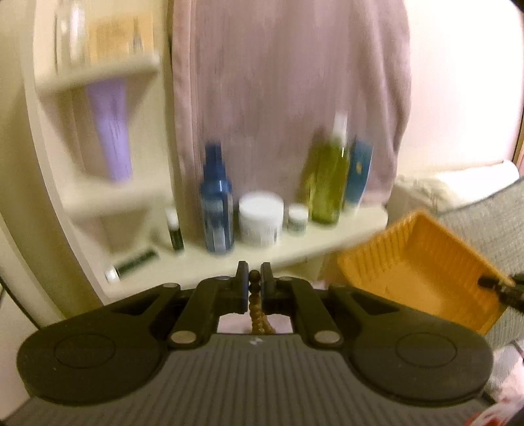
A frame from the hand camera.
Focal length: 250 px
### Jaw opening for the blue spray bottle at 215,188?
About 3.6 centimeters across.

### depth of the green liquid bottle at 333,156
33.0 centimeters or so.

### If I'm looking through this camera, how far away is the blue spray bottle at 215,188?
It's roughly 27.8 centimeters from the lens.

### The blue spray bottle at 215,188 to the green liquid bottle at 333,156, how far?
Close to 17.0 centimeters.

